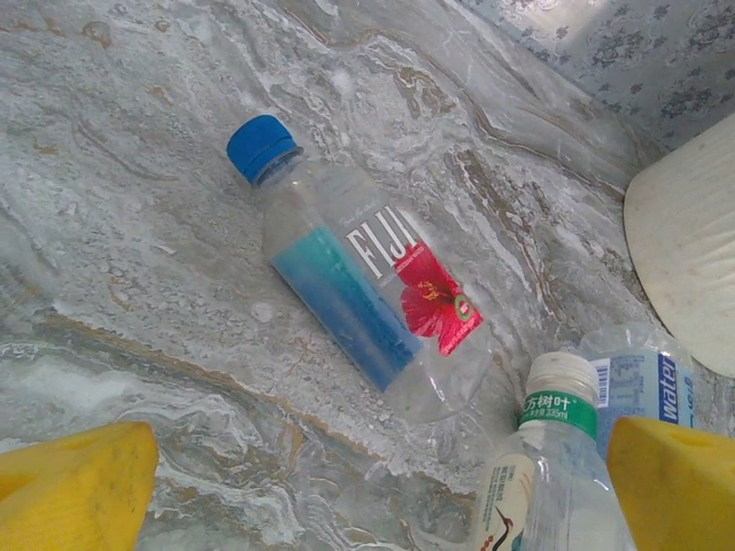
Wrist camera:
Operator: What horizontal direction, left or right, takes the frosted bottle at pixel x=547, y=498 to the blue-labelled bottle at pixel x=350, y=251 in this picture?
Robot: left
Operator: Do your fingertips sit left of the white cap at pixel x=567, y=366? Yes or no?
Robot: yes
